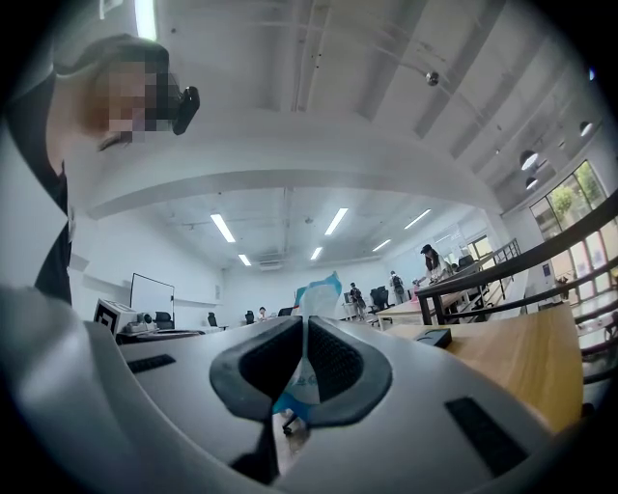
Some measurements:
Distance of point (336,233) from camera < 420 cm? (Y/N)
N

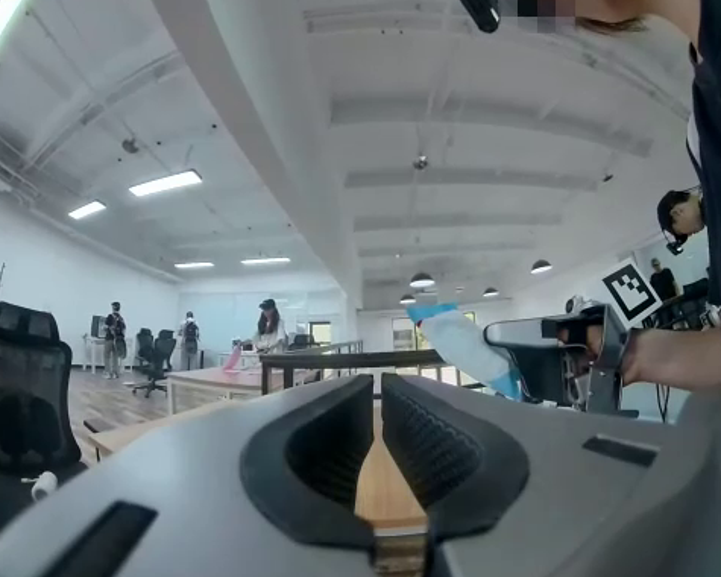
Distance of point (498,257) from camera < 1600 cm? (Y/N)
Y

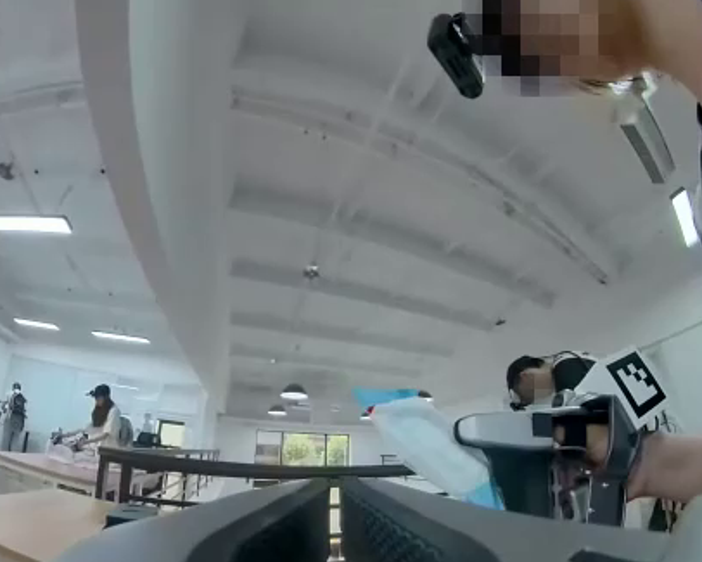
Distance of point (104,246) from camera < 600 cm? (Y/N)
Y

